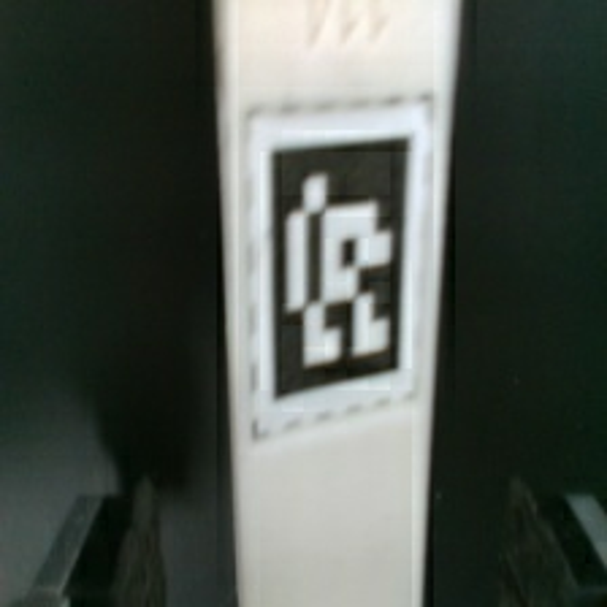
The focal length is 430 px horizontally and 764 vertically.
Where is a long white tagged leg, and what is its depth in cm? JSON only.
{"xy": [337, 115], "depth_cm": 5.6}
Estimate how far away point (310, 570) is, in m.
0.07
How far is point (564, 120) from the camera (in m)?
0.10
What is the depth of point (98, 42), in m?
0.07
